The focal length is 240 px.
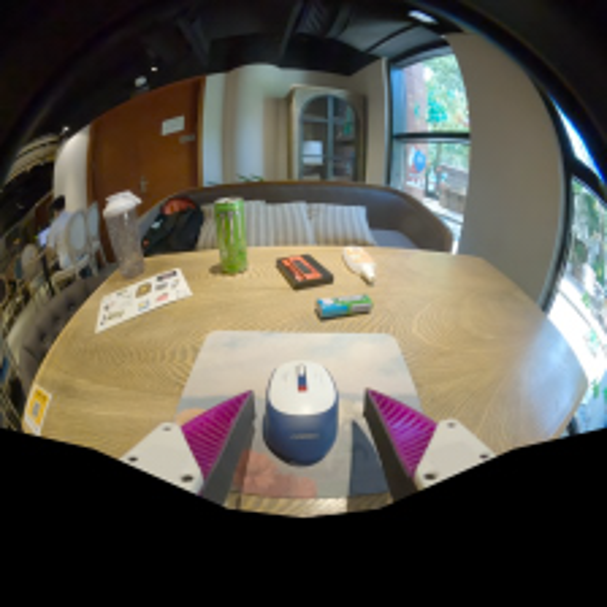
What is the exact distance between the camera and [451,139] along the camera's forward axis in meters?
1.194

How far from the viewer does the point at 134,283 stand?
0.456 m

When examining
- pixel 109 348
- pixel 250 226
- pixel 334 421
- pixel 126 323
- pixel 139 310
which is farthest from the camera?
pixel 250 226

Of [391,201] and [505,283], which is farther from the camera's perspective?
[391,201]

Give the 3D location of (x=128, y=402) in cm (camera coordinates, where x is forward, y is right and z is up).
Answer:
(20.5, -21.1, -12.0)

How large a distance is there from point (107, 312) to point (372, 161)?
274.3cm

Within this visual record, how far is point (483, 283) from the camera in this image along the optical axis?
48.5 centimetres

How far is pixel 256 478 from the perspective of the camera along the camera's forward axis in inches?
6.26

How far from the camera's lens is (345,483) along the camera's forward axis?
0.156 meters

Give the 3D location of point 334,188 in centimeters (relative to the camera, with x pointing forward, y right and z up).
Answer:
(140.1, 19.8, 74.1)

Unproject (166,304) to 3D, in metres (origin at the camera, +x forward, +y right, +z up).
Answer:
(0.381, -0.250, -0.003)

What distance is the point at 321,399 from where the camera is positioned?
0.189 meters

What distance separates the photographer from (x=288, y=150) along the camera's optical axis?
7.672ft

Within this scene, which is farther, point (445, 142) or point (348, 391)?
point (445, 142)

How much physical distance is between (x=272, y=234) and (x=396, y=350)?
39.94 inches

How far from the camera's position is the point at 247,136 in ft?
7.356

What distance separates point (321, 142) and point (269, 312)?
101.54 inches

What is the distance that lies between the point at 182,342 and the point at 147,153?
329.9cm

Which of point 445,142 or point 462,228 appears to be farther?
point 445,142

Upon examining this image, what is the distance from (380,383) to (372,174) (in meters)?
2.644

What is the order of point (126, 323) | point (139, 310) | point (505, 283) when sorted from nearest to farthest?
1. point (126, 323)
2. point (139, 310)
3. point (505, 283)

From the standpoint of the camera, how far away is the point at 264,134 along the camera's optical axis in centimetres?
227.7

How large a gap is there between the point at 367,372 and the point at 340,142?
283.4cm
